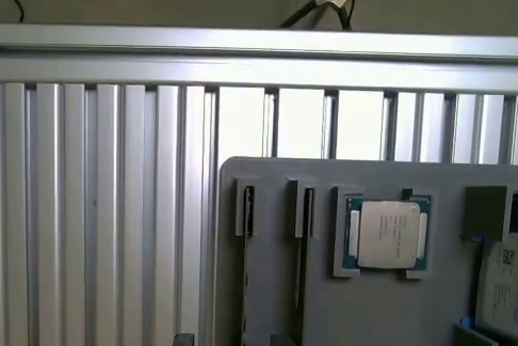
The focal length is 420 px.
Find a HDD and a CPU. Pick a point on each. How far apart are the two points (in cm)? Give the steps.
HDD: pixel (511, 285), depth ≈ 24.6 cm
CPU: pixel (385, 233), depth ≈ 26.4 cm
Offset across the image ≈ 7.4 cm
Depth offset = 26.4 − 24.6 = 1.8 cm
Straight-line distance = √(offset across the image² + depth offset²) = √(7.4² + 1.8²) = 7.6 cm
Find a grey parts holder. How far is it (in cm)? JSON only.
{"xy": [372, 329], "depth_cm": 28.3}
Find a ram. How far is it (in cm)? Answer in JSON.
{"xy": [300, 265], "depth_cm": 26.8}
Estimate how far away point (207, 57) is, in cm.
27.9
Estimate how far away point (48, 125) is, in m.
0.28
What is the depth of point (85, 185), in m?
0.29
